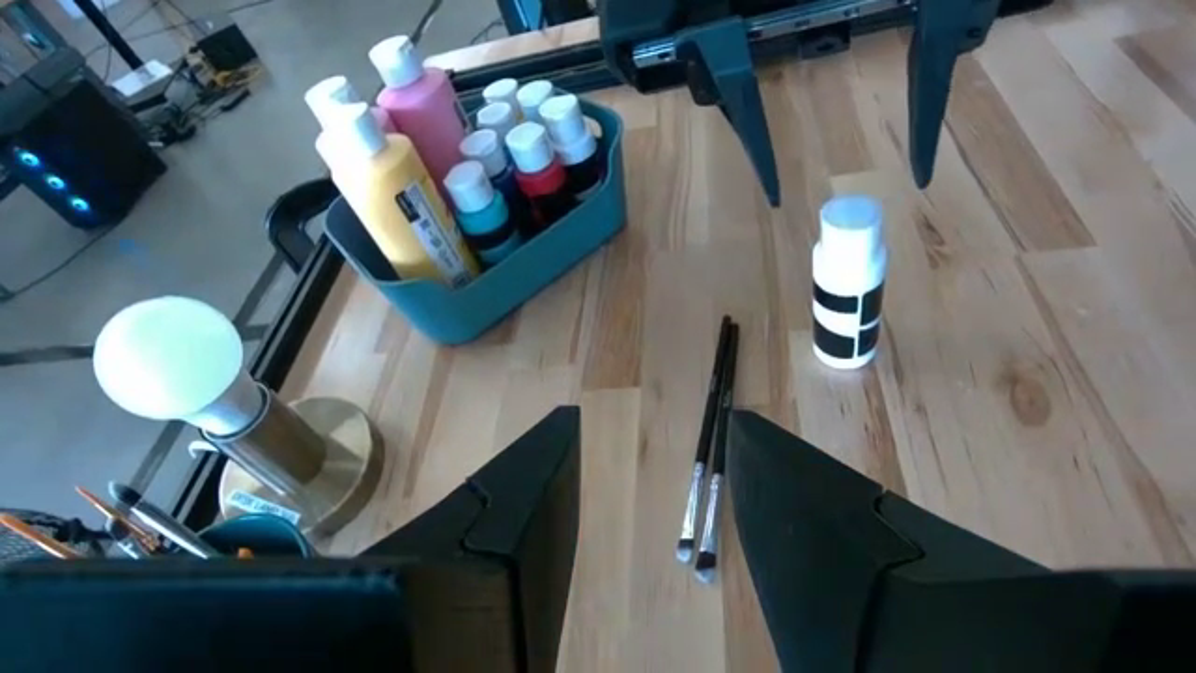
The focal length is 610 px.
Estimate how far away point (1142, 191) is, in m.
0.36
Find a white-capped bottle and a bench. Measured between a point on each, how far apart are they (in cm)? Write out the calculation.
White-capped bottle: pixel (845, 283), depth ≈ 28.8 cm
Bench: pixel (1047, 374), depth ≈ 30.3 cm
Offset across the image ≈ 11.8 cm
Depth offset = 30.3 - 28.8 = 1.5 cm
Straight-line distance = sqrt(offset across the image^2 + depth offset^2) = sqrt(11.8^2 + 1.5^2) = 11.9 cm
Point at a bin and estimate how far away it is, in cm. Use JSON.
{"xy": [559, 253], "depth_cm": 42.6}
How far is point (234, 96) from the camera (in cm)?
352.3
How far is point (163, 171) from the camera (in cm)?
312.8
